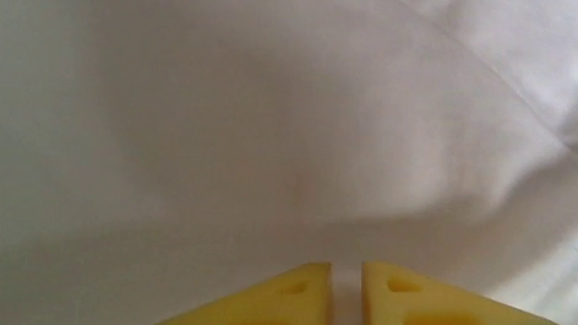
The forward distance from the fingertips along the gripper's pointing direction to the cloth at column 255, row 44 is 0.03 meters.
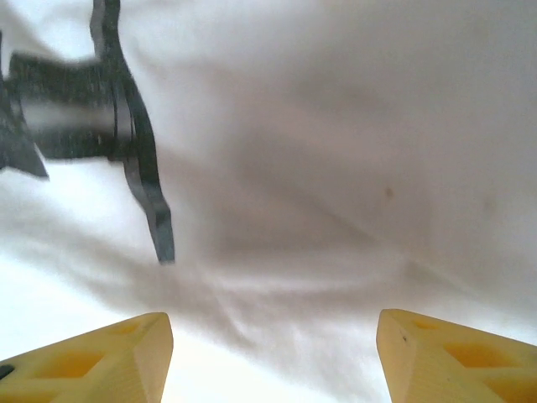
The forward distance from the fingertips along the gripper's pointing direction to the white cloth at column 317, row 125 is 0.04 meters.
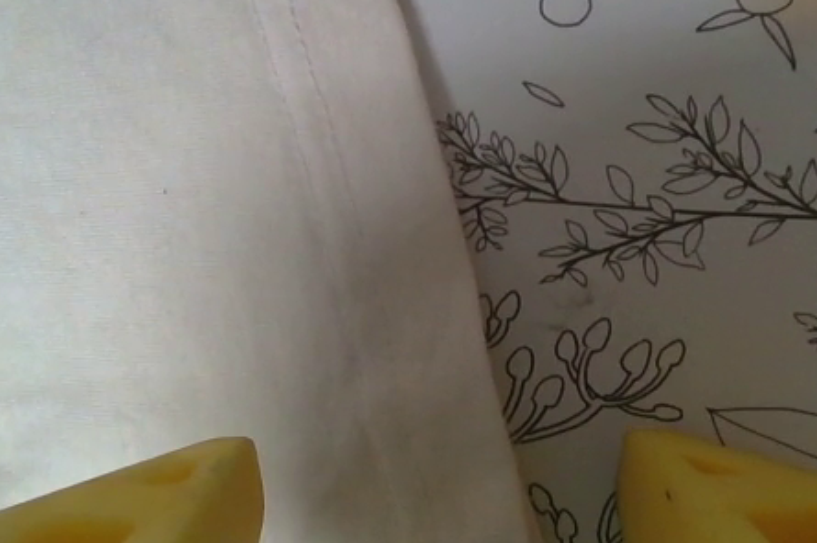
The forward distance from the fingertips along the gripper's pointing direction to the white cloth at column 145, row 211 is 0.03 meters.
